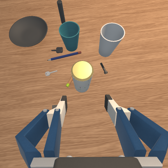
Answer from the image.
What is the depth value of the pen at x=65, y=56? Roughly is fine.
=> Depth: 37 centimetres.
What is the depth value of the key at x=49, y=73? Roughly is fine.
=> Depth: 35 centimetres.
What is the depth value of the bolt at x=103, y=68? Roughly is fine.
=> Depth: 35 centimetres.
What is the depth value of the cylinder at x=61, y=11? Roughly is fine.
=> Depth: 37 centimetres.
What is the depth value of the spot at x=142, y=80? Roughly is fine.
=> Depth: 36 centimetres.
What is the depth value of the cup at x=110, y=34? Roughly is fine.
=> Depth: 34 centimetres.
